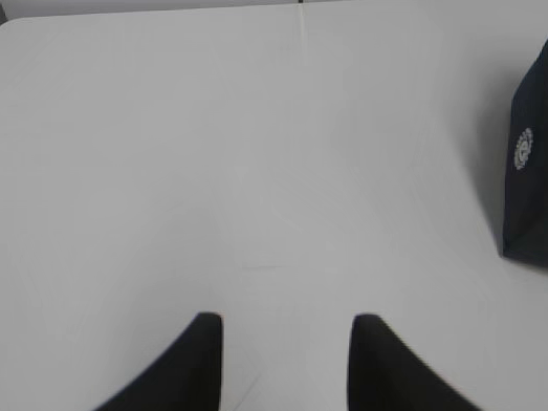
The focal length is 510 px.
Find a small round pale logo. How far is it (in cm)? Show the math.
Position in the image: (524, 149)
Edges: (518, 170), (528, 128)
Size in the image = √((528 − 518)² + (170 − 128)²) = 43 px
Actual size ≈ 3.4 cm
Depth = focal length × actual size ÷ size in the image = 510 × 3.4 ÷ 43 = 40.3 cm
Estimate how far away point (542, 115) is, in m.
0.40
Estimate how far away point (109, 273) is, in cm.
40.8
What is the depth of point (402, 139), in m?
0.51
